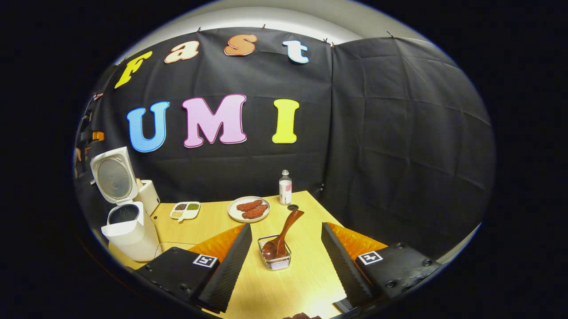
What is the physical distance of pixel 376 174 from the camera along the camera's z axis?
739 mm

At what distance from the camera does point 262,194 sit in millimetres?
896

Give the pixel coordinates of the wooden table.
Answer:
[306, 283]

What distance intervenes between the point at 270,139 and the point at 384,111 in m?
0.732

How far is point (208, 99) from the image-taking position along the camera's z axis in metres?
0.610

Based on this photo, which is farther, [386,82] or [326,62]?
[326,62]

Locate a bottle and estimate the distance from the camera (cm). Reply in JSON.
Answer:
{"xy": [285, 187], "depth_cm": 64.9}

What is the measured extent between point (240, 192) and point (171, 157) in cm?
49.4

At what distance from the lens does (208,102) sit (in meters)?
0.619

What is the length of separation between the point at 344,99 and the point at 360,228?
106.0 cm

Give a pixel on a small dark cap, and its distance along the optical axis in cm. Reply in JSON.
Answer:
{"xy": [292, 207], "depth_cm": 65.2}

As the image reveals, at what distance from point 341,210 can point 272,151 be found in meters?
0.709

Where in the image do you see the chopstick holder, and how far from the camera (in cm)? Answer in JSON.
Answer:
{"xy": [276, 260], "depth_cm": 26.9}

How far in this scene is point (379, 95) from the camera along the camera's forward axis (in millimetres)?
635

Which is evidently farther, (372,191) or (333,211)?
(333,211)

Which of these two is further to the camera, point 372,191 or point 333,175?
point 333,175

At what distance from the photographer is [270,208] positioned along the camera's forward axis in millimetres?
607

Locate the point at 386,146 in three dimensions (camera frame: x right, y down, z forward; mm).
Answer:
(591, -108, 671)

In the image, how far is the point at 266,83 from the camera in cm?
71.6

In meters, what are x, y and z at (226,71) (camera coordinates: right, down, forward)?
(-0.330, -0.589, 0.596)

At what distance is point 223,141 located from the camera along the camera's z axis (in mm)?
718

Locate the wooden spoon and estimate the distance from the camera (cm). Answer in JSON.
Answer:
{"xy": [281, 235], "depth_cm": 32.0}
